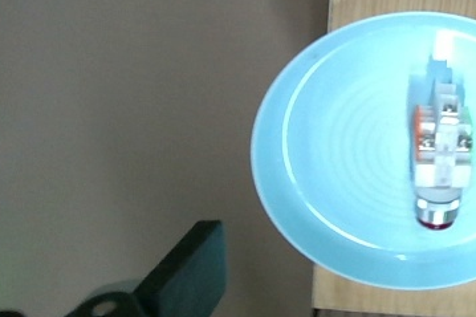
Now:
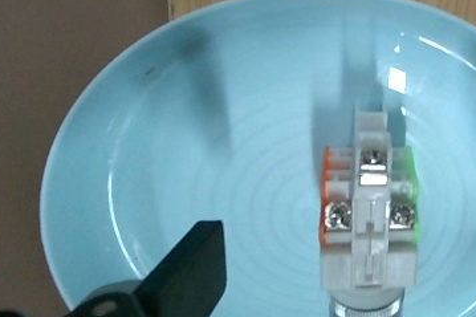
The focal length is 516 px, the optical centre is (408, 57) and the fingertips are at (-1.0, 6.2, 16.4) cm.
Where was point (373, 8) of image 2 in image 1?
[448, 24]
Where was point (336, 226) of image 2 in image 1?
[426, 147]
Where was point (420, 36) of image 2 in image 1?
out of view
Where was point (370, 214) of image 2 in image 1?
[447, 141]
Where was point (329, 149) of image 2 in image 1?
[418, 106]
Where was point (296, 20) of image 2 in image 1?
[403, 31]
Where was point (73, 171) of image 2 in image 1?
[269, 118]
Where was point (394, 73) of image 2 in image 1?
[458, 63]
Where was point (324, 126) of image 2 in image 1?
[414, 93]
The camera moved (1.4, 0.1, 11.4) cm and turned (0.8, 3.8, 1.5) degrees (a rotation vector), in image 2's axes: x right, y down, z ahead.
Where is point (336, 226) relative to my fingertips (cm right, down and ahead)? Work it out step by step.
In image 1: (426, 147)
Lens distortion: small
Without the rotation = (426, 147) rotated by (-0.8, -3.8, -1.5) degrees = (394, 154)
Shift in y = 154 - 226 = -72 px
Pixels from centre = 154 - 57 = 97 px
Depth = (focal length * move down - pixels from centre * move ahead) / shift = (516 * 0.1 - 97 * 11.4) / (-72) = (51.6 - 1105.8) / (-72) = -1054.2 / (-72) = 14.6 cm
Right of the camera = (x - centre x) * depth / focal length = (336 - 408) * 14.6 / 516 = -2.0 cm
Down from the camera = (y - centre y) * depth / focal length = (226 - 57) * 14.6 / 516 = 4.8 cm
From the fingertips = (right, down, depth) - fingertips = (-2.0, 4.8, 14.6) - (-1.0, 6.2, 16.4) = (-1.0, -1.4, -1.8) cm
Between the fingers? maybe
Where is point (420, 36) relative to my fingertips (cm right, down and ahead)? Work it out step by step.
In image 1: out of view, so can't triangulate
Depth ≈ 16.6 cm
Right of the camera = (x - centre x) * depth / focal length = (420 - 408) * 16.6 / 516 = 0.4 cm
Down from the camera = (y - centre y) * depth / focal length = (36 - 57) * 16.6 / 516 = -0.7 cm
From the fingertips = (right, down, depth) - fingertips = (0.4, -0.7, 16.6) - (-1.0, 6.2, 16.4) = (1.4, -6.9, 0.2) cm
Between the fingers? no
